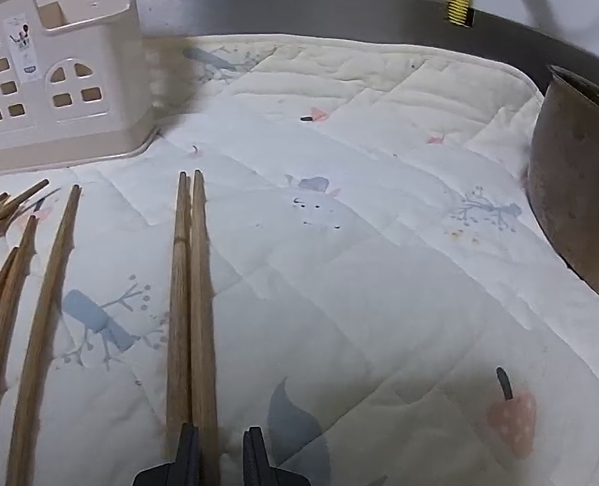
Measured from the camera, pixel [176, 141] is 0.30 metres away.
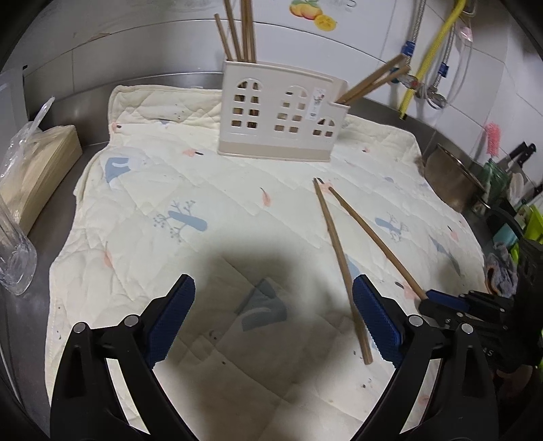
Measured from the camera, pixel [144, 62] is 0.24 metres away.
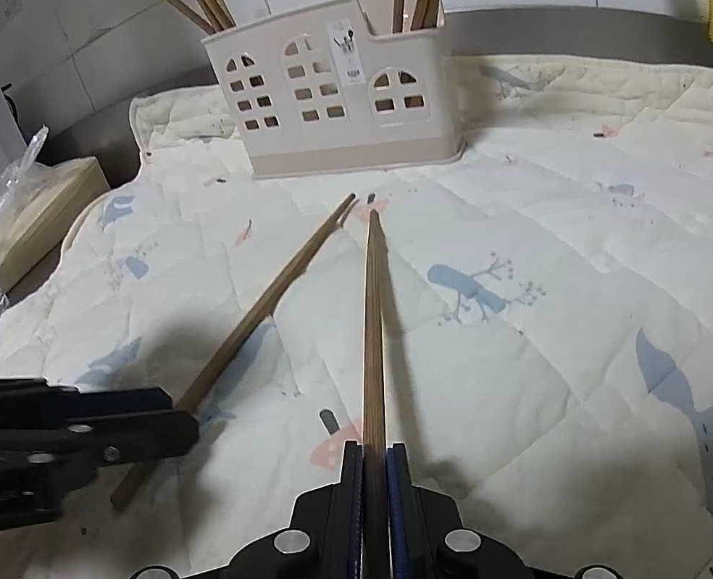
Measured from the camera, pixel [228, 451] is 0.16 metres away.
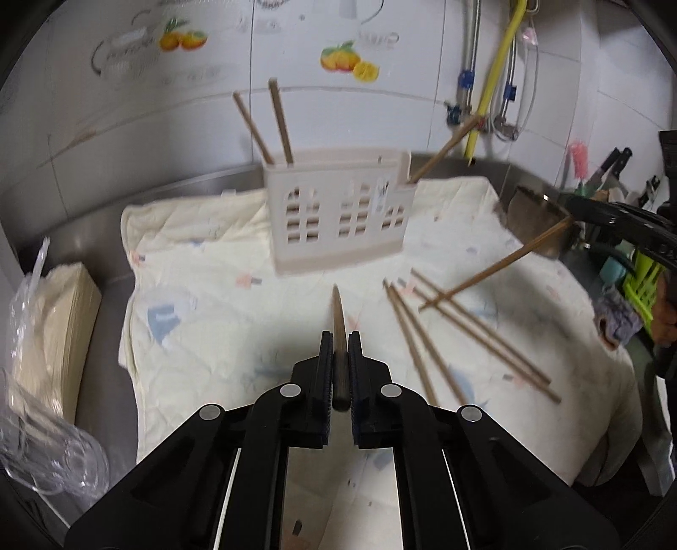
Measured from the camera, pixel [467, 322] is 0.28 metres away.
